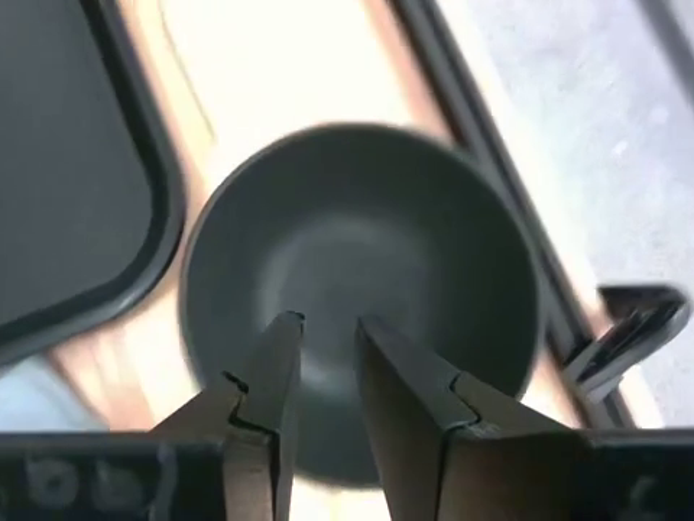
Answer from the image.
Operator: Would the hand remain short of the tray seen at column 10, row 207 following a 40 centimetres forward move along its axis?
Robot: no
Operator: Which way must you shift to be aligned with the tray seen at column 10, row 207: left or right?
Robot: Left.
